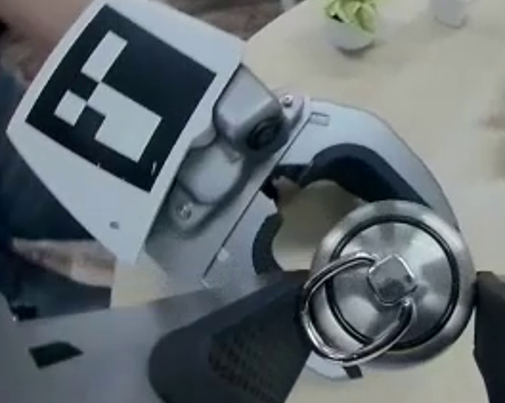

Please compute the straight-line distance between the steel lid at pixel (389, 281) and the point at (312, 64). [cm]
approx. 25.7 cm
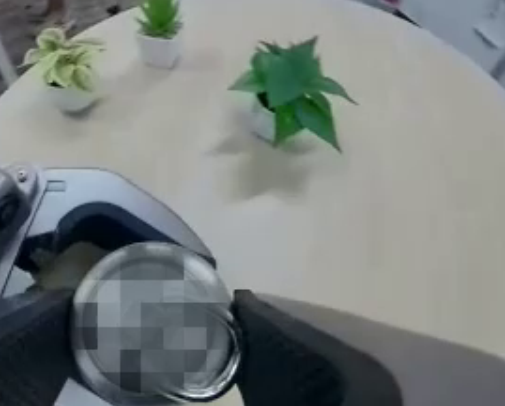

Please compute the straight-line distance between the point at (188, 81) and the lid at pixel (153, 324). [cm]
approx. 29.1 cm
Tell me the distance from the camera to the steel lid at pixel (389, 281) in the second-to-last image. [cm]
approx. 8.7 cm
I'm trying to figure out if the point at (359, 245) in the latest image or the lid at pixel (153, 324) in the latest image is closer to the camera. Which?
the lid at pixel (153, 324) in the latest image
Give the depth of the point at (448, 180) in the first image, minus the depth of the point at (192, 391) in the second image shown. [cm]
10.9 cm
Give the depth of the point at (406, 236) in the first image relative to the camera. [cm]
approx. 9.4 cm
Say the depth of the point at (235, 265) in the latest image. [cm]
approx. 23.7 cm
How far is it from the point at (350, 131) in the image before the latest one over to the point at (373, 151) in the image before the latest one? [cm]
approx. 1.7 cm
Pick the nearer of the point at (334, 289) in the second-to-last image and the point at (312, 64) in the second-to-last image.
the point at (334, 289) in the second-to-last image
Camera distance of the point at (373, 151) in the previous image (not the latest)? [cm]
approx. 14.1 cm
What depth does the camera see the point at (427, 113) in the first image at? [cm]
approx. 21.6 cm
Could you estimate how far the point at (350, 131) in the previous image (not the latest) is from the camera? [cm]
approx. 14.3 cm
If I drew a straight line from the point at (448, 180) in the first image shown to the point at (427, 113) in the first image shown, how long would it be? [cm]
approx. 6.9 cm
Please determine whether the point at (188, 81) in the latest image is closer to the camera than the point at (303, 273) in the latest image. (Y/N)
N
